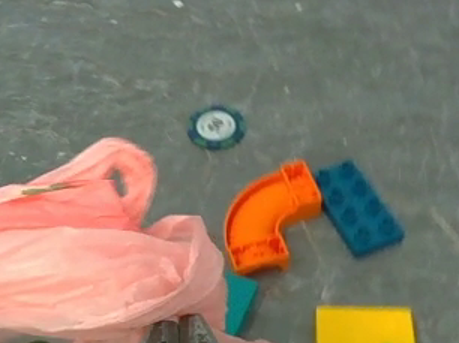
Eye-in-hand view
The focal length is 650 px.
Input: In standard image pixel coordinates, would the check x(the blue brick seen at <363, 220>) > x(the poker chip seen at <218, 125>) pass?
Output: yes
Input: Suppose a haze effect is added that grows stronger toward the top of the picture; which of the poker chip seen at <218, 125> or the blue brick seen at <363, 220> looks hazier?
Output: the poker chip
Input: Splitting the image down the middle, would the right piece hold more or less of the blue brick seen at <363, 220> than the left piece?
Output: more
